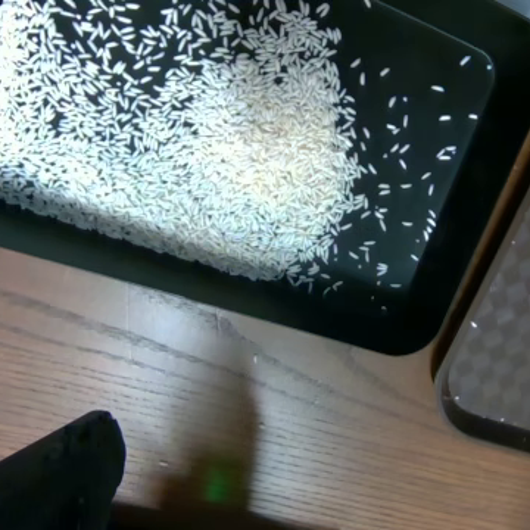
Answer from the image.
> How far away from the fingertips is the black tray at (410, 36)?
The black tray at (410, 36) is located 23.2 centimeters from the end effector's fingertips.
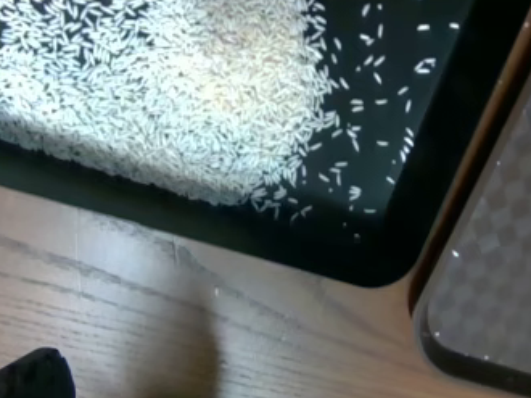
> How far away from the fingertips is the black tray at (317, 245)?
The black tray at (317, 245) is located 20.4 centimeters from the end effector's fingertips.
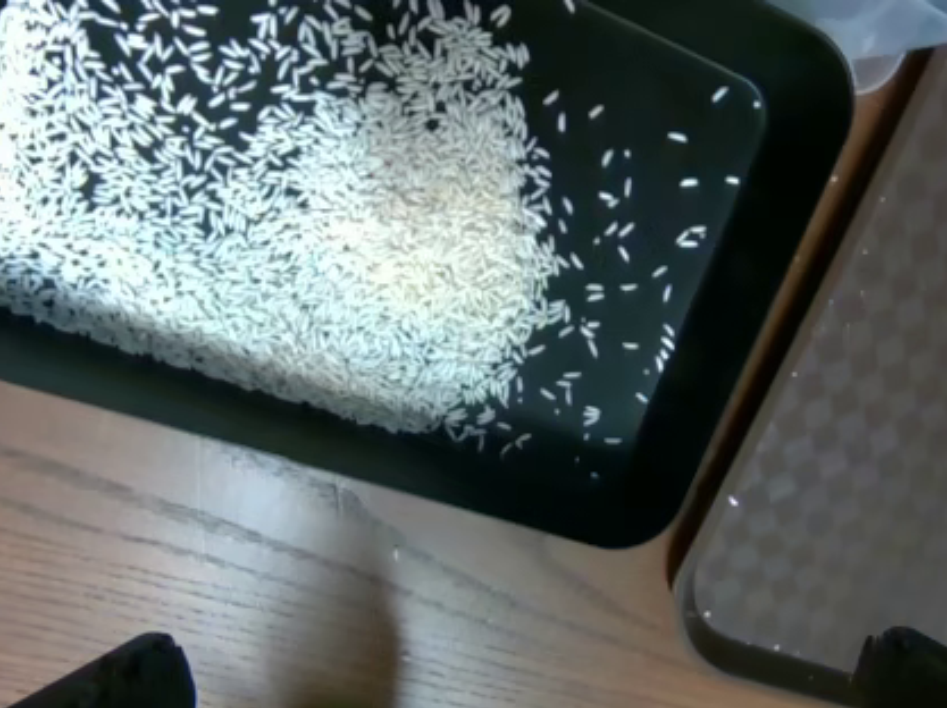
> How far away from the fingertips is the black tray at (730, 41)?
The black tray at (730, 41) is located 23.6 centimeters from the end effector's fingertips.
